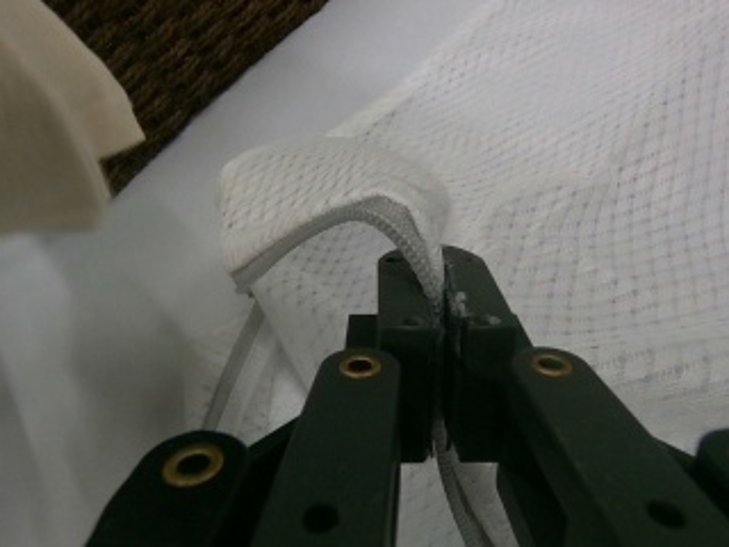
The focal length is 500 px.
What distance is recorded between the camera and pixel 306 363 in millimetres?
187

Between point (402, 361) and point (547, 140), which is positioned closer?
point (402, 361)

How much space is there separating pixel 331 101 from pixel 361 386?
240 mm

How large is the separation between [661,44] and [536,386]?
22.3 centimetres

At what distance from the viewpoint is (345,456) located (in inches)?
2.23

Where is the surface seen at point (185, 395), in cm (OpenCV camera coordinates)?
(-7.7, 5.3, 21.9)

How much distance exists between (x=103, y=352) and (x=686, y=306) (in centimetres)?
25.5

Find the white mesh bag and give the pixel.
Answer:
[645, 194]

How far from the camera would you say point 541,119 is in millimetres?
220

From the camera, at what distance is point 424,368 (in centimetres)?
8.1

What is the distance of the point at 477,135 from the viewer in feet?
0.751

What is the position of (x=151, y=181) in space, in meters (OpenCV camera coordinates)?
(-0.126, -0.055, 0.301)

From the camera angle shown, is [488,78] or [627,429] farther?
[488,78]

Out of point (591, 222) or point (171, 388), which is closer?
point (591, 222)

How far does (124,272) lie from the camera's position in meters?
0.272

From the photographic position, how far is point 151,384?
229 millimetres

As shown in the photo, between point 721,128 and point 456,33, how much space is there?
0.471 feet

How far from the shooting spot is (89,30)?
0.254 meters
